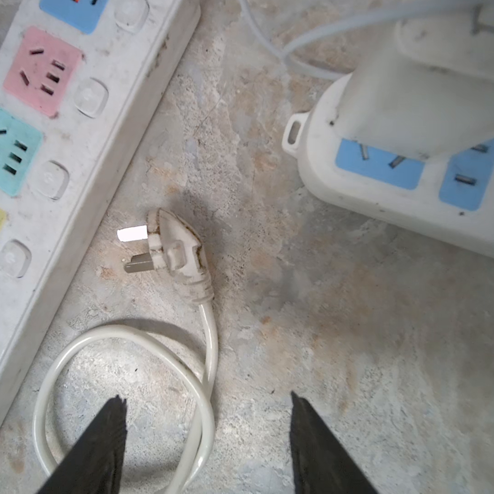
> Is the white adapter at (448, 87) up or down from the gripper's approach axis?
Move the gripper up.
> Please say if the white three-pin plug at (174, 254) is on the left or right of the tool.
Left, I think.
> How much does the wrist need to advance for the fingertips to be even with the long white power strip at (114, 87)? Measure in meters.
0.103 meters ahead.
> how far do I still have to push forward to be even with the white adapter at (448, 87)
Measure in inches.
0.9 inches or so.
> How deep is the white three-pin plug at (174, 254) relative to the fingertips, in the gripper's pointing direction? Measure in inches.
2.7 inches more.
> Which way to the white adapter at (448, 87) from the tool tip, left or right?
Should be right.
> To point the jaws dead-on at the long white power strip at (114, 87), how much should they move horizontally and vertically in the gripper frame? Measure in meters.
Move 0.042 meters left and 0.082 meters up.
